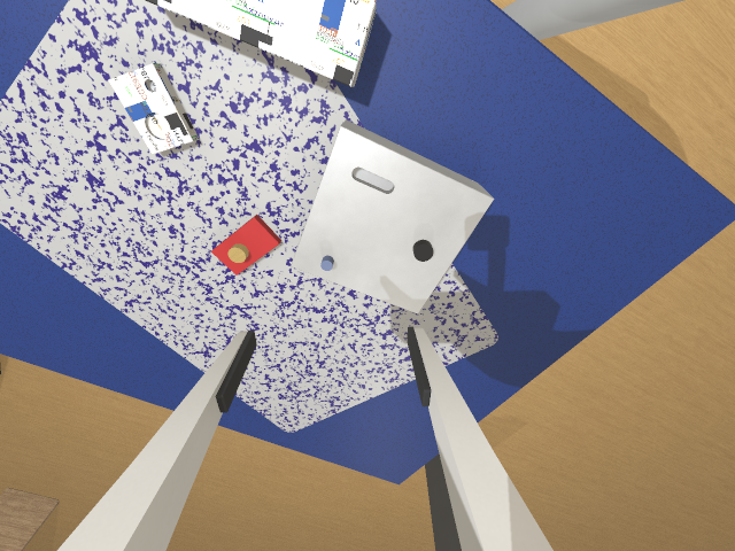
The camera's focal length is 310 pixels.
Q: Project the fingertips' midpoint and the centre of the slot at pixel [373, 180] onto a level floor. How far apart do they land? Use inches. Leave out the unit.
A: 0.7
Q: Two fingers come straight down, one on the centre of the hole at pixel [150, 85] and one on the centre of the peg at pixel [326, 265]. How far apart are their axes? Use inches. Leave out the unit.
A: 8.1
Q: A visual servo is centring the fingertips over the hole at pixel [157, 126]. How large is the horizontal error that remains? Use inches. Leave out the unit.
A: 7.3
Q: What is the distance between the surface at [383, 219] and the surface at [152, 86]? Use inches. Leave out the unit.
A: 9.0
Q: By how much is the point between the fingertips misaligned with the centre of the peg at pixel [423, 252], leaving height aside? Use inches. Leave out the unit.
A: 3.1
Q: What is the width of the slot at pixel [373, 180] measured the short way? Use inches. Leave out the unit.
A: 0.4
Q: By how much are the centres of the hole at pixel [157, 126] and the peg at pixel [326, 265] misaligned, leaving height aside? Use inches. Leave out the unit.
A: 7.4
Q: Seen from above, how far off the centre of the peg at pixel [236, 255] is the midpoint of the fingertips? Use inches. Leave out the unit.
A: 6.0
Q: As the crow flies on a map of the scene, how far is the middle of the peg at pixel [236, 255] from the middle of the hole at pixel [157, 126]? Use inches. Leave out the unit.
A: 5.3
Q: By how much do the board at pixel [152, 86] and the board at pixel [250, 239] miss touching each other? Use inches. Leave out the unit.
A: 3.3
